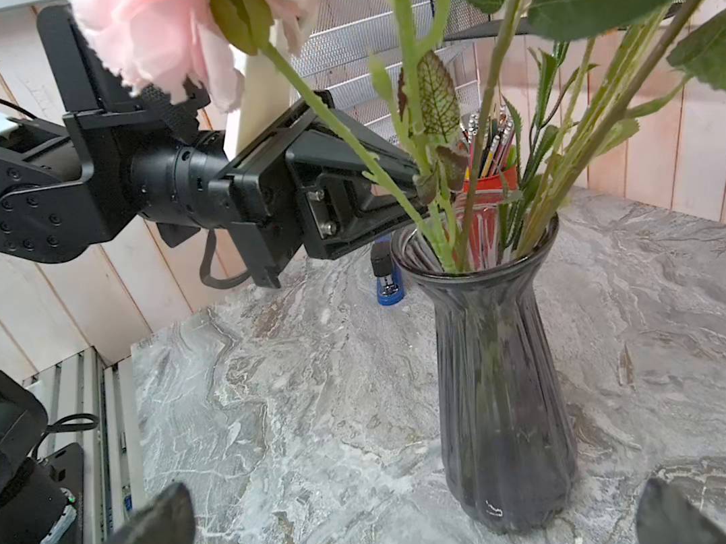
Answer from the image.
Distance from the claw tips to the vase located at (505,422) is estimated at 21 cm.
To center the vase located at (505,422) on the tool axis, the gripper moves 5 cm to the right and 13 cm down.
